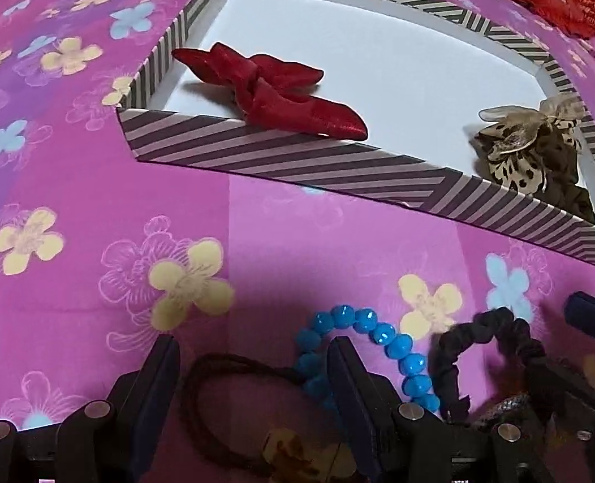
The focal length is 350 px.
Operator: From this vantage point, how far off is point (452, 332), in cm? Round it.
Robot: 14 centimeters
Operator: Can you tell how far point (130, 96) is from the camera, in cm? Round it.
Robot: 14 centimeters
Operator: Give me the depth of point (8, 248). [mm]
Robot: 130 millimeters
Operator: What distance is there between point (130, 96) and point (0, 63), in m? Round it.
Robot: 0.22 meters
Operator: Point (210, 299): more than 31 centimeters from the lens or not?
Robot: No
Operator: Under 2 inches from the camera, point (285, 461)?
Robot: No
